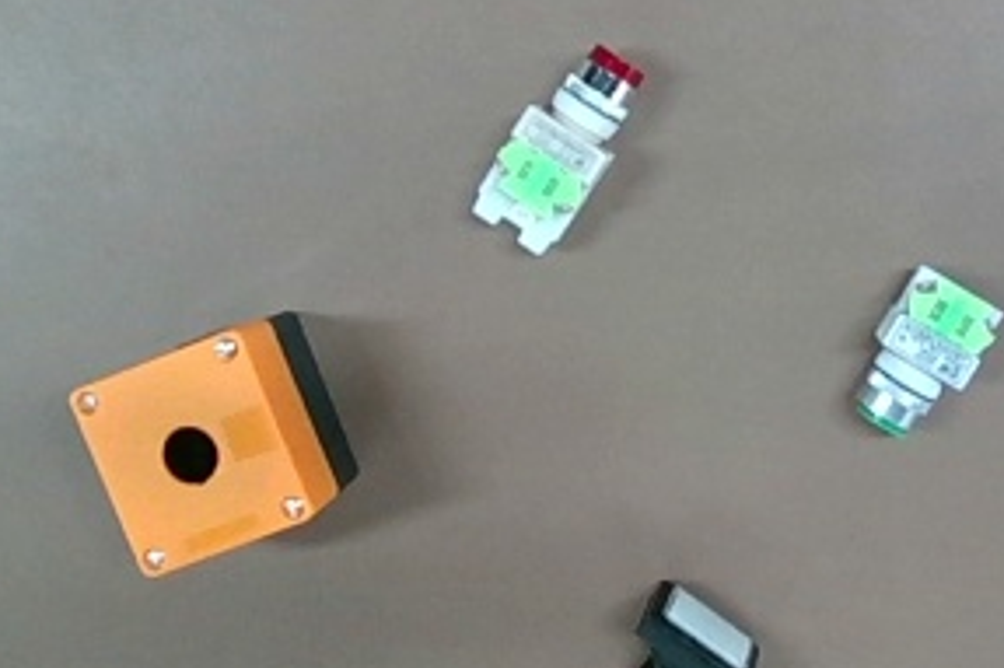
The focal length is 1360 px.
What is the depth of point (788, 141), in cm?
54.5
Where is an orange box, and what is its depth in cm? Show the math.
Location: (218, 445)
Opposite edges: (106, 489), (330, 399)
Size in the image = sqrt((330 - 106)**2 + (489 - 399)**2) = 241 px
True size ~ 8.9 cm
Distance from the camera = focal length * true size / size in the image = 1360 * 8.9 / 241 = 50.2 cm
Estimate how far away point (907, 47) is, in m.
0.540
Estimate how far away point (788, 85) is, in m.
0.543
